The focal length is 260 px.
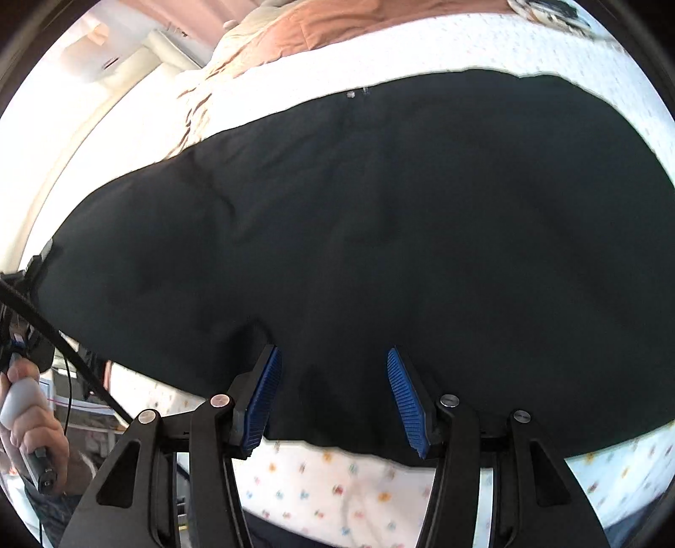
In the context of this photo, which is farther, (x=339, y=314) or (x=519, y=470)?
(x=339, y=314)

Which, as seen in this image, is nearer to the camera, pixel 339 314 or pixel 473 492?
pixel 473 492

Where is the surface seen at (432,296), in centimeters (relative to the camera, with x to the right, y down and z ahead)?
(6.3, 0.6, 15.7)

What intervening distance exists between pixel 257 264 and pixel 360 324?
0.089 m

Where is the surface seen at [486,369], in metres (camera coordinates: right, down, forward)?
(0.092, 0.049, 0.132)

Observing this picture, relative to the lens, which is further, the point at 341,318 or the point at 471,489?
the point at 341,318

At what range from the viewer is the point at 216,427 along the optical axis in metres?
0.066

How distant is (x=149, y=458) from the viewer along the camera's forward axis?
0.165 feet

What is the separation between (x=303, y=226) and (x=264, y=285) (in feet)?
0.171

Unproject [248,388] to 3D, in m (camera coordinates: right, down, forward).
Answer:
(-0.030, 0.037, 0.087)

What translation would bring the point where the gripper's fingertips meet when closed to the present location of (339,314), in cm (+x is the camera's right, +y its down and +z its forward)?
(0.5, -1.8, 4.1)

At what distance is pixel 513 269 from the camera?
0.143m

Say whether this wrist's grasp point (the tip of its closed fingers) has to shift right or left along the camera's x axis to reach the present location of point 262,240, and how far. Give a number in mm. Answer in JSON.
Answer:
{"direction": "left", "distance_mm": 54}

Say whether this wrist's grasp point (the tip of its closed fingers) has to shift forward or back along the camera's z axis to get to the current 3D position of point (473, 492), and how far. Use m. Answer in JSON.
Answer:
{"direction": "back", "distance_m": 0.088}

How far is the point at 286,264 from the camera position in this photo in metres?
0.190

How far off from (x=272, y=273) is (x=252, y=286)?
0.018m

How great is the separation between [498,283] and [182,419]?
179 mm

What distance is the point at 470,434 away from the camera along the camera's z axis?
0.063 m

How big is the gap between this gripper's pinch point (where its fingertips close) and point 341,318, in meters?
0.043

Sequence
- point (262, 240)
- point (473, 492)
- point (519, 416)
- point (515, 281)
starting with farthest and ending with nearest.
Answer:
point (262, 240) → point (515, 281) → point (519, 416) → point (473, 492)

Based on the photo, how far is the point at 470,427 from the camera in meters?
0.065

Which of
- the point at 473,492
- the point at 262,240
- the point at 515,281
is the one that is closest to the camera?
the point at 473,492

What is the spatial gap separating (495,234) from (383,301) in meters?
0.092

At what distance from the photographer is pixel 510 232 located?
0.492 ft

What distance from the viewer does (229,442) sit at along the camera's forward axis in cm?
6.6

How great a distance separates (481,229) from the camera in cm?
15.8
